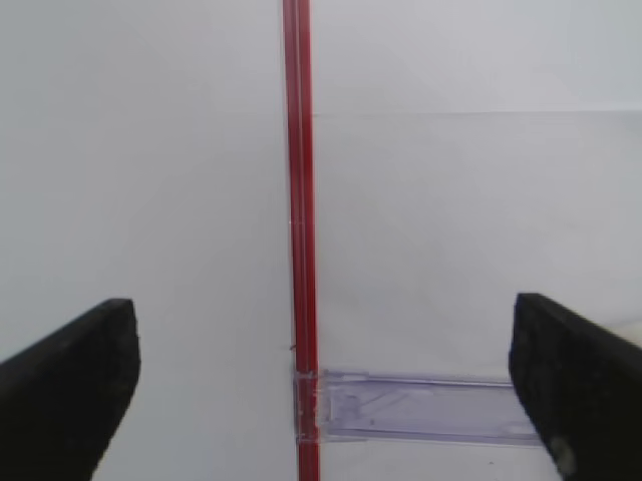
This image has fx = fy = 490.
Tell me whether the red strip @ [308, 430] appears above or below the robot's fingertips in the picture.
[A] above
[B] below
B
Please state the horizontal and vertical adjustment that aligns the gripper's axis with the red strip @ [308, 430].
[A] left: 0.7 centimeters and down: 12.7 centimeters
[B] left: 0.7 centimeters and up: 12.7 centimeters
A
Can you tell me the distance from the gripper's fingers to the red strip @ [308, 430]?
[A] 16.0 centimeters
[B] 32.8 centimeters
A
